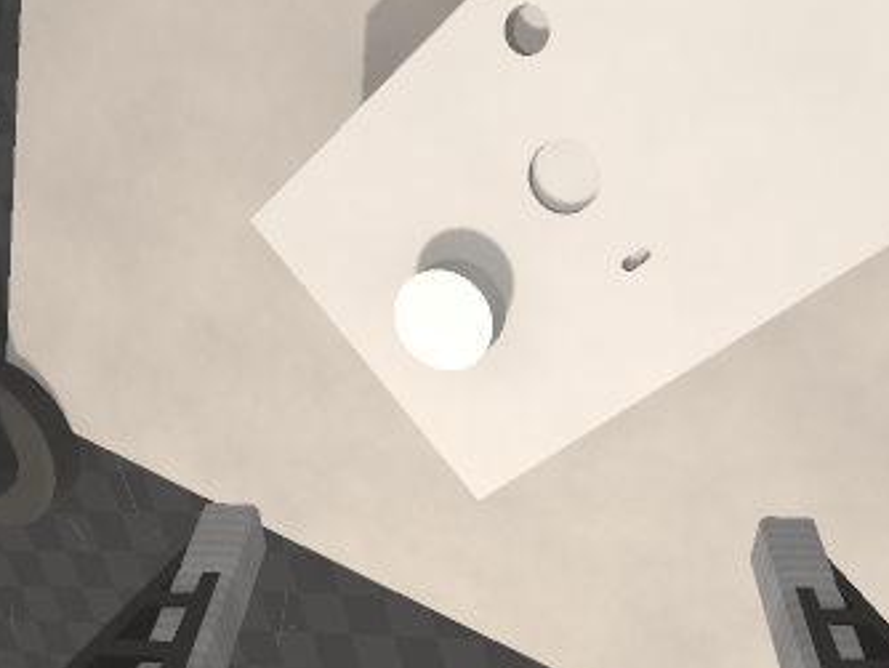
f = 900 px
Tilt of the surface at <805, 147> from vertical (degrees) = 90
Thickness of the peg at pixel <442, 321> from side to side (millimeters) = 31
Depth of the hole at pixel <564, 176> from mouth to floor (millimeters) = 3
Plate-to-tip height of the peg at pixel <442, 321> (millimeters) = 13
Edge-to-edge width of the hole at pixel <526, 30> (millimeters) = 13
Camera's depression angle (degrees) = 61
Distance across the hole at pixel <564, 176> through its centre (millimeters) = 21
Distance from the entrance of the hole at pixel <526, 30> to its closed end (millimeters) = 8
